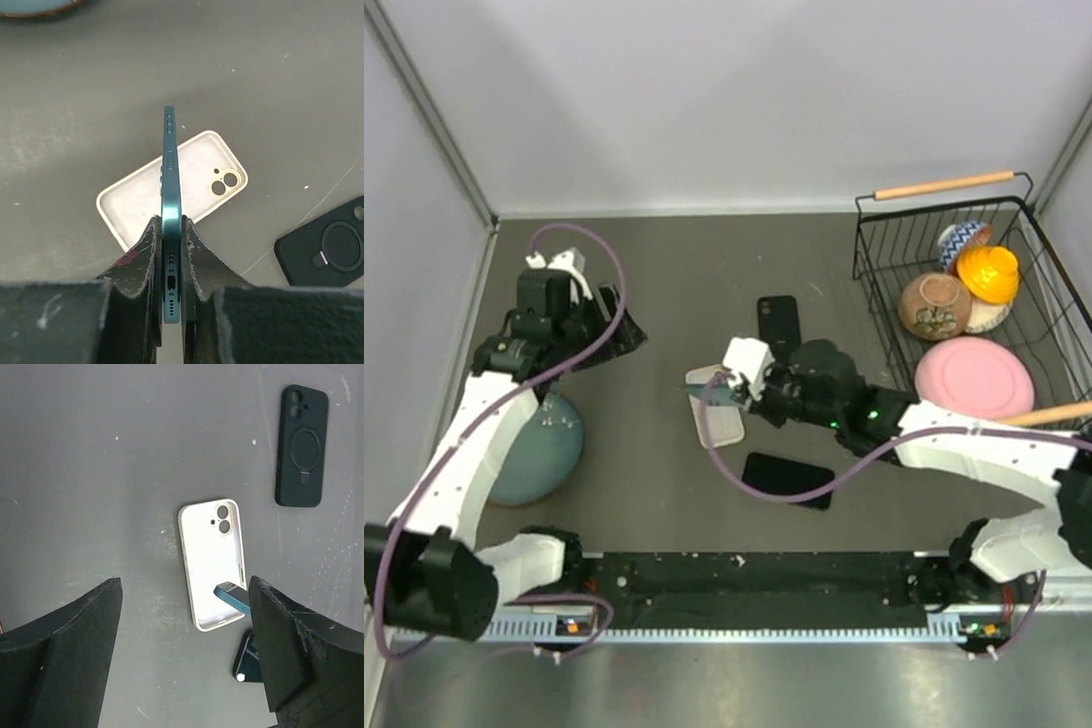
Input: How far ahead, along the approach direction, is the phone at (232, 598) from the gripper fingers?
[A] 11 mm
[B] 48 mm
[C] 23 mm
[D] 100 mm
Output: [B]
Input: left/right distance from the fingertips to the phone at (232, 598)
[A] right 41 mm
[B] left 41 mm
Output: [A]
